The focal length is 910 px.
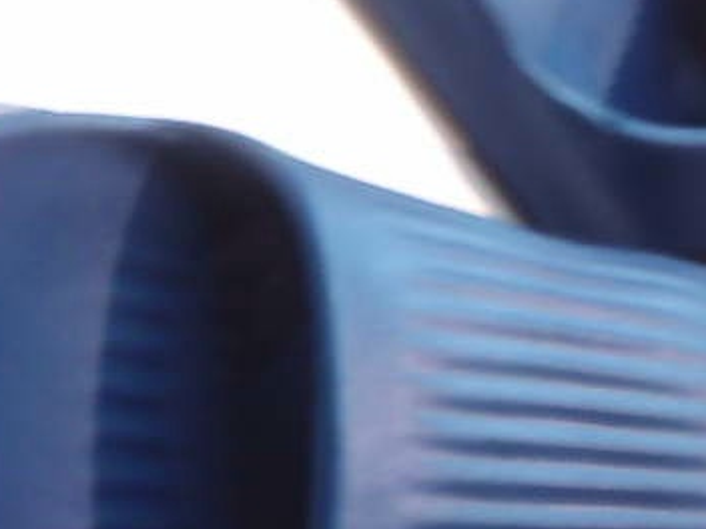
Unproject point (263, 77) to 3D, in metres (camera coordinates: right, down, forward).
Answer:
(-0.018, -0.039, 0.193)

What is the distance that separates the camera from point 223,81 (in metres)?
0.185

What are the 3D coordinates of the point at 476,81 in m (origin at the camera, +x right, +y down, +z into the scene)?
(0.029, -0.043, 0.214)

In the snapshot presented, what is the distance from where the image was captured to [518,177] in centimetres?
22.9

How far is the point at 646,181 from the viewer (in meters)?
0.217

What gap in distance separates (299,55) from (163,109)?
0.040 metres

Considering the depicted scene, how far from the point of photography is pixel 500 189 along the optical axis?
9.40 inches

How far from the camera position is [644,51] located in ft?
0.881

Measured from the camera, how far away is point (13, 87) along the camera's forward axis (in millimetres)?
155

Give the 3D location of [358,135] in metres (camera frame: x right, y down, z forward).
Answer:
(0.001, -0.029, 0.209)

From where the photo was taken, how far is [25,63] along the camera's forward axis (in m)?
0.157

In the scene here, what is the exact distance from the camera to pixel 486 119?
0.220 metres

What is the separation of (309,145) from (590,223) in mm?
79

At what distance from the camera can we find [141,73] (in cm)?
17.3
